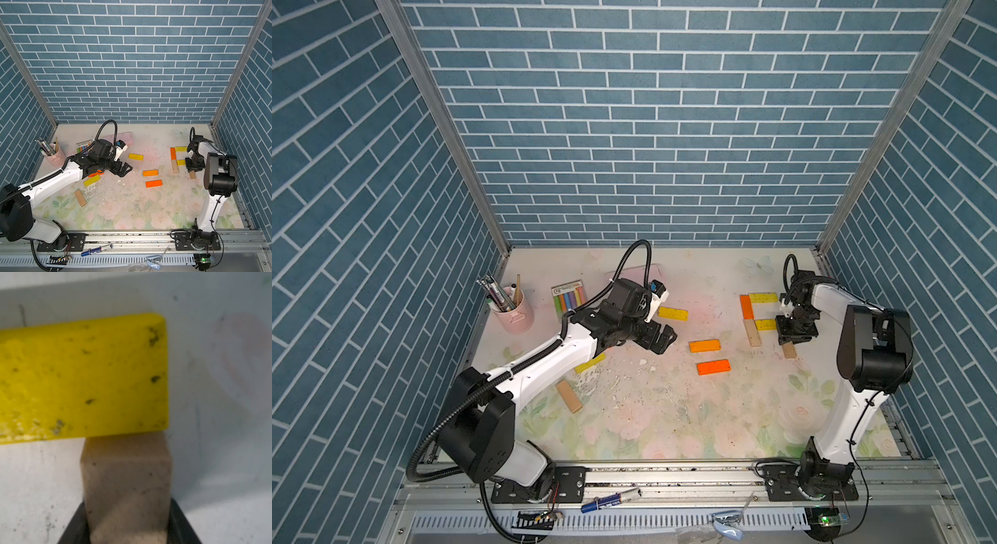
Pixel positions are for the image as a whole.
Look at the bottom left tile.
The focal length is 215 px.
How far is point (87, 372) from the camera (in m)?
0.06
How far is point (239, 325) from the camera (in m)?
0.07
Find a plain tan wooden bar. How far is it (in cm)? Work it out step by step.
Location: (127, 469)
Endpoints: (84, 500), (170, 500)
Span in the image = 170 − 84 = 86 px
True span ≈ 2.9 cm
Distance from the camera = focal length × true span / span in the image = 215 × 2.9 / 86 = 7.2 cm
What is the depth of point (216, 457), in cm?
8.4
